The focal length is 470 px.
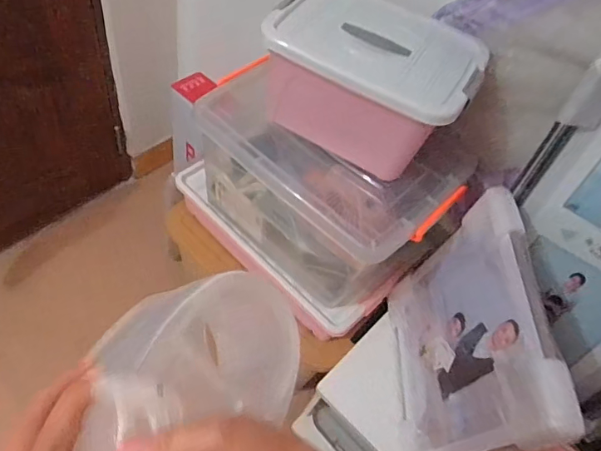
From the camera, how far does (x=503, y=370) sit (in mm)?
741

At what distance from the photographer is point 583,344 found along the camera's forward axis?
910 millimetres

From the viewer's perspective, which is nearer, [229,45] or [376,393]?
[376,393]

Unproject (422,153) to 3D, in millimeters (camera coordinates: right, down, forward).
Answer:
(229, -138, 946)

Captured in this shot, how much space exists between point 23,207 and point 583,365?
62.36 inches

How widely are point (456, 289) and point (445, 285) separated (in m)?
0.039

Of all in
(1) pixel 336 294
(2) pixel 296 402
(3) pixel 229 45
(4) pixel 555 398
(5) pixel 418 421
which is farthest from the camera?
(3) pixel 229 45

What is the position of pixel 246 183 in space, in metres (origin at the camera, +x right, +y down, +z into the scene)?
(-0.120, -0.090, 1.004)

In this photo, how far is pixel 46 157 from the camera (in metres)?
1.454

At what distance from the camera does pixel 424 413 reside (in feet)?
2.979

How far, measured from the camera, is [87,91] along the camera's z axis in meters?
1.399

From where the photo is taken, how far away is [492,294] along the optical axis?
814mm

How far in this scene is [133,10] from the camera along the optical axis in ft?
4.806

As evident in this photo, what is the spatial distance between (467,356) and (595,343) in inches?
9.58

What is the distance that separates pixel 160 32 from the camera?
152.4 centimetres

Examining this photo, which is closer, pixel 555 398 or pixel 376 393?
pixel 555 398

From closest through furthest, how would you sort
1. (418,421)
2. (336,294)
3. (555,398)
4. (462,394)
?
(555,398), (462,394), (418,421), (336,294)

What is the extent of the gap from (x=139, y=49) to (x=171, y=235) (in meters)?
0.689

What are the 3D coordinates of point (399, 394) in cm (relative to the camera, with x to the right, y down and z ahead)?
(19.5, 34.5, 99.2)

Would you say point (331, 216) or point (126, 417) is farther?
point (331, 216)

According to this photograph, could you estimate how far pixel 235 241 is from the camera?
3.744 feet

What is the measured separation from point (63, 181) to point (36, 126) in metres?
0.220

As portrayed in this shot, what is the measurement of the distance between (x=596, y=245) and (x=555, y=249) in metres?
0.060
